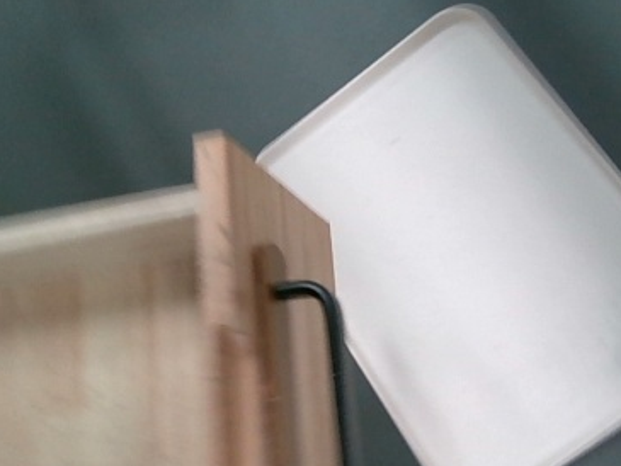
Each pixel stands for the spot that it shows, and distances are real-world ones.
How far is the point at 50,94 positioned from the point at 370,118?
0.363 m

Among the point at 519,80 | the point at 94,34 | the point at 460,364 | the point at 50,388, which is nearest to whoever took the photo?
the point at 50,388

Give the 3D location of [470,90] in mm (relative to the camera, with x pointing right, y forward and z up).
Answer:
(144, 587, 127)

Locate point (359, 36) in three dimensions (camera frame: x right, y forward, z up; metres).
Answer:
(0.049, 0.641, 0.186)

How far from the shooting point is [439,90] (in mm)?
597

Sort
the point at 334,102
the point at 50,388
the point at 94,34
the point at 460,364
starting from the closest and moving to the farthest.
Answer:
1. the point at 50,388
2. the point at 460,364
3. the point at 334,102
4. the point at 94,34

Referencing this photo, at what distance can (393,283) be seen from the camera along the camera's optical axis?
568mm

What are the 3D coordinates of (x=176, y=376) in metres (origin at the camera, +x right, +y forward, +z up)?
(-0.071, 0.357, -0.077)

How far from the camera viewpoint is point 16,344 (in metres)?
0.401

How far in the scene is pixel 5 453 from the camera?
1.266 feet

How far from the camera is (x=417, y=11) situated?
0.626m

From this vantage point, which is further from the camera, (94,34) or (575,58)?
(94,34)

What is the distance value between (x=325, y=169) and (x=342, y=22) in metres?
0.148

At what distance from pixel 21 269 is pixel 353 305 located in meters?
0.277

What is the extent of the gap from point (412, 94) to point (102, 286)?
342mm

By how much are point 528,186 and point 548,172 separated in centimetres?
2.1

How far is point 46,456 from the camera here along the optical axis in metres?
0.376

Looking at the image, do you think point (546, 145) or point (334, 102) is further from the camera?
point (334, 102)

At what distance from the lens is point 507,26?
0.591 metres

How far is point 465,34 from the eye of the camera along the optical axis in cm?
60.2

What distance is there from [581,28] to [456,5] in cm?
11.5

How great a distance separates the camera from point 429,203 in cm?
57.5

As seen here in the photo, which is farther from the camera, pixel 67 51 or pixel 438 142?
pixel 67 51
